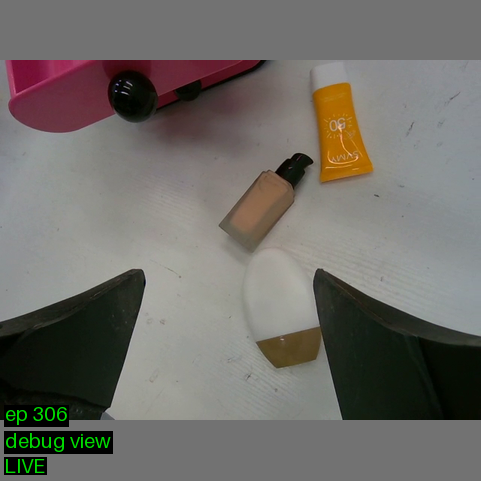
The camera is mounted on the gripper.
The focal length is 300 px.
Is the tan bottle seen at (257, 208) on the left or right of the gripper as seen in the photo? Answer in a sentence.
The answer is right.
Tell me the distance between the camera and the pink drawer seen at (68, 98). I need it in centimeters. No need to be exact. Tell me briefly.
Maybe 20 cm.
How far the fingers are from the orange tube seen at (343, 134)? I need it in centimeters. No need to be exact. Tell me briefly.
Close to 19 cm.
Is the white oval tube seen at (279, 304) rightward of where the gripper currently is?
Yes.
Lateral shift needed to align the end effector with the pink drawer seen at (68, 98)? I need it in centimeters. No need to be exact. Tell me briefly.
11 cm to the left, approximately.
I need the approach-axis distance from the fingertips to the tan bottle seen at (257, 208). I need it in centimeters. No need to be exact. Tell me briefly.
11 cm or so.
